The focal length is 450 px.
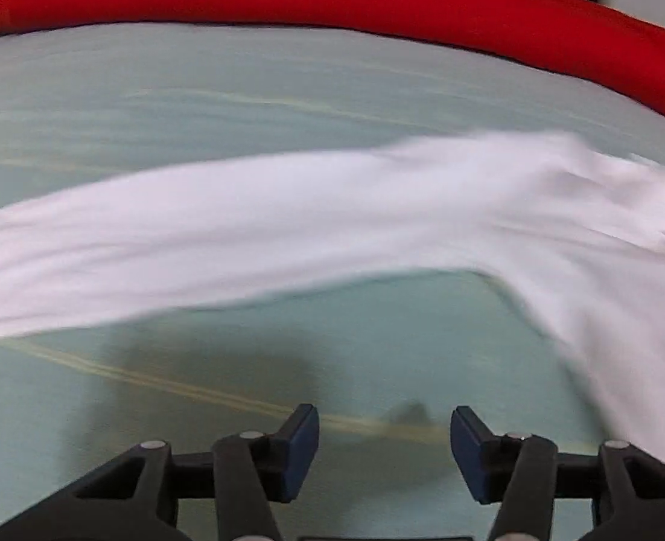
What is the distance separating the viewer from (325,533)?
0.150 meters

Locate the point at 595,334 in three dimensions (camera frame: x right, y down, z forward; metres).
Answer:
(0.141, 0.033, 0.211)

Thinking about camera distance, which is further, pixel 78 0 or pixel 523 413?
pixel 78 0

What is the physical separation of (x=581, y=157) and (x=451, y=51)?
1.083 feet

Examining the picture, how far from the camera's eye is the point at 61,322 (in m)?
0.204

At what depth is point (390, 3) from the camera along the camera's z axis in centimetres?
56.1

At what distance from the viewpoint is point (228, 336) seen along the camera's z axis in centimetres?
21.1

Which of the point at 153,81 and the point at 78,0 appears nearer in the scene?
the point at 153,81

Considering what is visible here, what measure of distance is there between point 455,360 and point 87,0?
2.465 feet

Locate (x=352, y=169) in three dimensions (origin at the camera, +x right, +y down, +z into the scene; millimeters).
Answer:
(12, -65, 287)

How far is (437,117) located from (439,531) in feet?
1.203

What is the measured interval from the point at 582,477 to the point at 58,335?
0.749ft

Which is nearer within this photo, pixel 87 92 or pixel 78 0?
pixel 87 92

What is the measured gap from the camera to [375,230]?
25.6 cm

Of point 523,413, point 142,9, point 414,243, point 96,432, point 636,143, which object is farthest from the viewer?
point 142,9

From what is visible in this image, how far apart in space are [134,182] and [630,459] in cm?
28.7

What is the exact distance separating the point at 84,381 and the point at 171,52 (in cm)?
43.9

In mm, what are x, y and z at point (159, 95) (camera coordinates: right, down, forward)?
(-169, -170, 391)

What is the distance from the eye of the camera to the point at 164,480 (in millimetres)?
80

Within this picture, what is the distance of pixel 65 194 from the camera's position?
0.865 ft

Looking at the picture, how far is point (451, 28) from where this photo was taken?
57.4 centimetres

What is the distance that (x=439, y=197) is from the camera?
11.10 inches

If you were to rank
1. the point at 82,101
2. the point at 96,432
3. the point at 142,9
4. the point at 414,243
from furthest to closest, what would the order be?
the point at 142,9, the point at 82,101, the point at 414,243, the point at 96,432
